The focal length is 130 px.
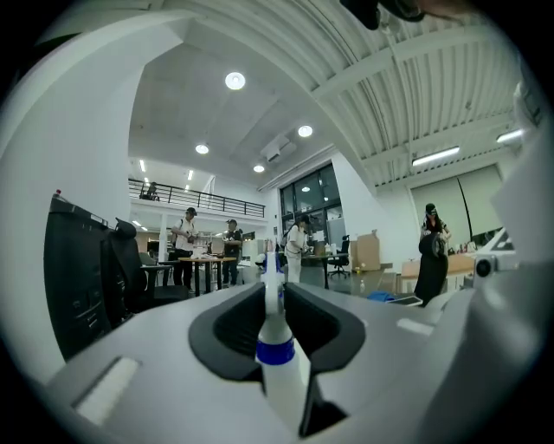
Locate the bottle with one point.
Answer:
(279, 359)

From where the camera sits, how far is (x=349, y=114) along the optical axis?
133.3 centimetres

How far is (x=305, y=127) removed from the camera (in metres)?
3.737

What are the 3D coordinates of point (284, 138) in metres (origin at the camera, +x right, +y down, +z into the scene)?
(0.285, -3.133, 4.414)

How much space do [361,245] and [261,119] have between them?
5257 millimetres

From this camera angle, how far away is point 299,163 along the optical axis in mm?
5331

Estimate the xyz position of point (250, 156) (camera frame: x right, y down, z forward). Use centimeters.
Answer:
(-118.2, -295.1, 548.8)

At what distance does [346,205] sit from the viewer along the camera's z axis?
424.5 cm

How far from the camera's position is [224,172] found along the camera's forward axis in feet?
19.526

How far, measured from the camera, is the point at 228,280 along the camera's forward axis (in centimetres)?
284.9

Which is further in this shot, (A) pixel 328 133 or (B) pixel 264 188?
(B) pixel 264 188

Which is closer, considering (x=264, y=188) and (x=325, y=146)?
(x=325, y=146)

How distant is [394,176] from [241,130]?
16.947 feet

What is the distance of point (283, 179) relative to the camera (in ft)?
21.005

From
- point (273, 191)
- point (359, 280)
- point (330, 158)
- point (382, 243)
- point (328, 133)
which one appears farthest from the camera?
point (273, 191)

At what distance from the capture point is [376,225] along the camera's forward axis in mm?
3491

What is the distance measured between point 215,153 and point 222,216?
9.157 feet

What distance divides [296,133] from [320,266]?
5315 mm
